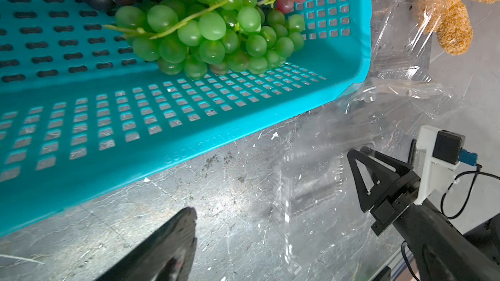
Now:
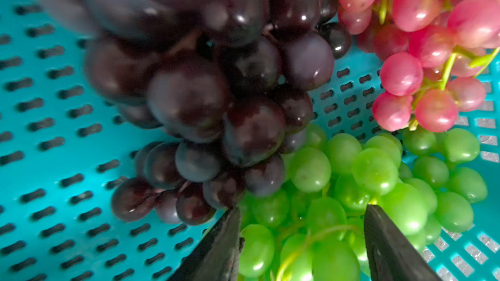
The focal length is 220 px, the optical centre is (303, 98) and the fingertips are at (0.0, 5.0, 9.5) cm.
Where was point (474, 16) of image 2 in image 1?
out of view
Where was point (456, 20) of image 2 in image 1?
out of view
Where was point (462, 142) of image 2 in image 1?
[296, 19]
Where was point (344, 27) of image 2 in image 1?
out of view
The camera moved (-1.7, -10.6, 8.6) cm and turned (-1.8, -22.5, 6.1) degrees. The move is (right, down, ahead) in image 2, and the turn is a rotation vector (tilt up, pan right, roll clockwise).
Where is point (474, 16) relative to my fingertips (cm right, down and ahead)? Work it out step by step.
In image 1: out of view, so can't triangulate
Estimated depth ≈ 7.9 cm
Right of the camera ≈ 6.2 cm
Down from the camera ≈ -2.7 cm
From the fingertips = (right, down, depth) − fingertips = (6.2, -2.7, 7.9) − (0.0, 5.0, 9.5) = (6.2, -7.7, -1.6) cm
Between the fingers? no
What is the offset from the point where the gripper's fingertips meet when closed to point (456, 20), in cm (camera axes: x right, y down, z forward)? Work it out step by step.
In image 1: out of view, so can't triangulate
Estimated depth ≈ 8.3 cm
Right of the camera ≈ 5.8 cm
Down from the camera ≈ -2.8 cm
From the fingertips = (right, down, depth) − fingertips = (5.8, -2.8, 8.3) − (0.0, 5.0, 9.5) = (5.8, -7.8, -1.2) cm
Between the fingers? no
